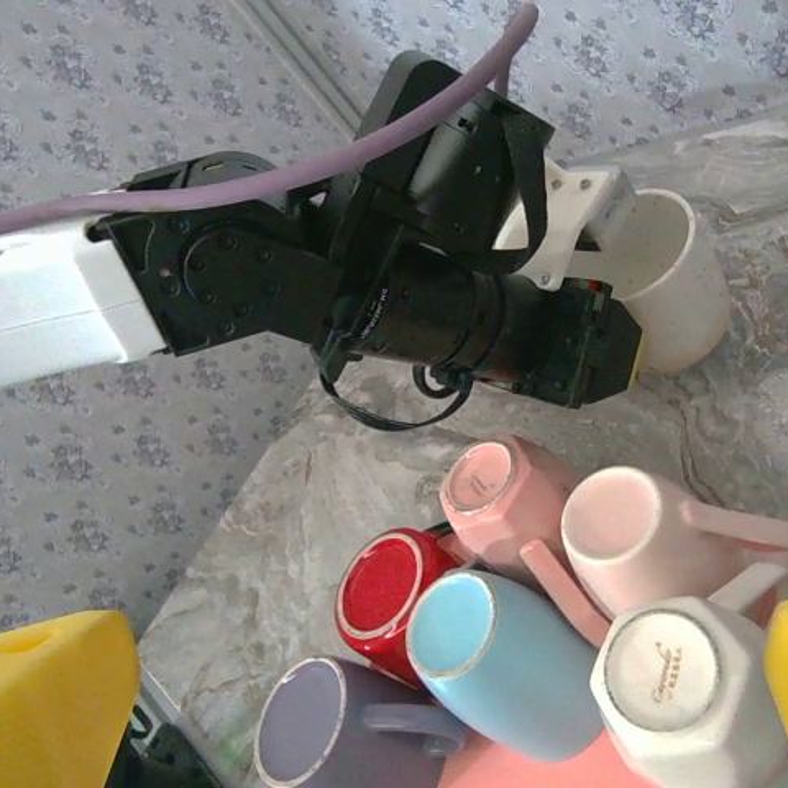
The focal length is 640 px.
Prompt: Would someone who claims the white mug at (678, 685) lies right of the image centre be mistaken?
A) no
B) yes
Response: A

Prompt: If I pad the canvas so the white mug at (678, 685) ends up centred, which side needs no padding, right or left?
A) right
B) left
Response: B

